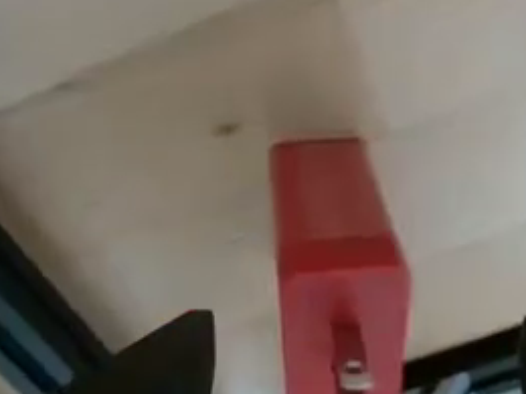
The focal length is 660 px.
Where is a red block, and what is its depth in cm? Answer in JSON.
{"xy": [340, 261], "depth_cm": 13.4}
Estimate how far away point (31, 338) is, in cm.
19.3
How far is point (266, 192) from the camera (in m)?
0.196
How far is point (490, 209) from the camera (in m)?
0.211
